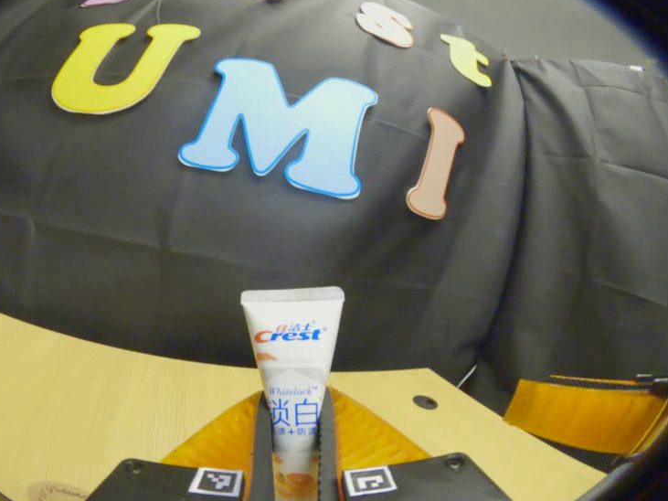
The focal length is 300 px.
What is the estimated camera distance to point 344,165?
0.686 metres

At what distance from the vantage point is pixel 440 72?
0.784 m

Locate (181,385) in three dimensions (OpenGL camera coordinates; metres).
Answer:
(-0.240, -0.251, -0.375)

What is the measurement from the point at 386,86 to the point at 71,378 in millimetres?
1034

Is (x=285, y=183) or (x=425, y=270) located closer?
(x=285, y=183)

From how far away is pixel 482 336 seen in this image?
97.9cm

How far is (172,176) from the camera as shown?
0.544m

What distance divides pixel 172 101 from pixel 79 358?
65.0cm

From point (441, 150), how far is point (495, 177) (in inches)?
11.15

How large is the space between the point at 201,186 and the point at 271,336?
1.897 feet

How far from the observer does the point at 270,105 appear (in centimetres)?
61.0

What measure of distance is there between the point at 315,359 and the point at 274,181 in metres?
0.596

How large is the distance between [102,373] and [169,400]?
0.122 m

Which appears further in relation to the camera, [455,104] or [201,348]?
[455,104]

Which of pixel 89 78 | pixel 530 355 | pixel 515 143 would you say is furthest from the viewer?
pixel 515 143

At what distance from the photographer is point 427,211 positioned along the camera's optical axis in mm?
784

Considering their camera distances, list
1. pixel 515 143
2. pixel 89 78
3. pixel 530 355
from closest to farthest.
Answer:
pixel 89 78
pixel 530 355
pixel 515 143

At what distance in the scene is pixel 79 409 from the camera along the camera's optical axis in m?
0.201

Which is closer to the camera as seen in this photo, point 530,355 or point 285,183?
point 285,183

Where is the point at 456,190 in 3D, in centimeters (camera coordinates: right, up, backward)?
(38.4, 20.8, -82.5)

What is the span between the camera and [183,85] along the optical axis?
1.707 feet

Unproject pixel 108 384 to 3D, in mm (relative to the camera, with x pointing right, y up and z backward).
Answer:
(-324, -228, -285)

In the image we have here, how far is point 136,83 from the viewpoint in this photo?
47.0cm
